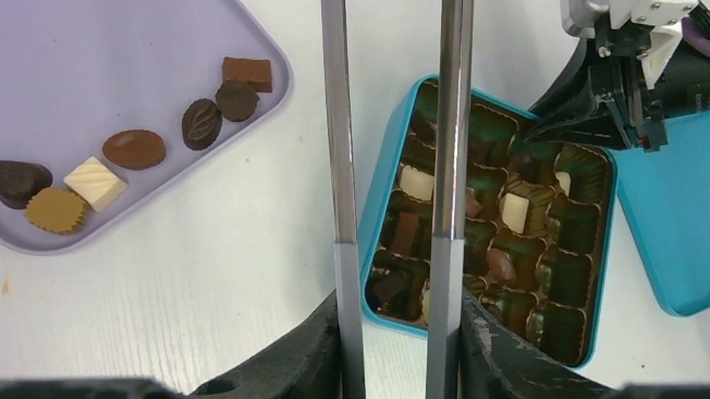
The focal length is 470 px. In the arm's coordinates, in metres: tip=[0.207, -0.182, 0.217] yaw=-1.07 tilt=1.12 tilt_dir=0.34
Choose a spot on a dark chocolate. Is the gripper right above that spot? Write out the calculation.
Dark chocolate: at (16, 178)
Spot straight below the gripper: (401, 293)
Error right in the image ≈ -0.182 m
Error up in the image ≈ 0.082 m
Image right, in the arm's axes = (cos(yaw), sin(yaw)) = (cos(-1.07), sin(-1.07)) = (0.480, -0.877)
Image up, in the arm's axes = (-sin(yaw), cos(yaw)) = (0.877, 0.480)
Move = error right × image right + error up × image up = -0.182 × (0.480, -0.877) + 0.082 × (0.877, 0.480) = (-0.015, 0.199) m
Target = tip + move = (0.207, -0.182) + (-0.015, 0.199) = (0.192, 0.017) m
Distance to move = √((-0.015)² + 0.199²) = 0.200 m
Lined up (within 0.02 m)? 0.200 ≥ 0.02, so no
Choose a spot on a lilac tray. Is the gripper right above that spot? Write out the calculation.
Lilac tray: at (81, 52)
Spot straight below the gripper: (401, 293)
Error right in the image ≈ -0.165 m
Error up in the image ≈ 0.178 m
Image right, in the arm's axes = (cos(yaw), sin(yaw)) = (cos(-1.07), sin(-1.07)) = (0.480, -0.877)
Image up, in the arm's axes = (-sin(yaw), cos(yaw)) = (0.877, 0.480)
Move = error right × image right + error up × image up = -0.165 × (0.480, -0.877) + 0.178 × (0.877, 0.480) = (0.077, 0.230) m
Target = tip + move = (0.207, -0.182) + (0.077, 0.230) = (0.284, 0.048) m
Distance to move = √(0.077² + 0.230²) = 0.243 m
Lined up (within 0.02 m)? 0.243 ≥ 0.02, so no
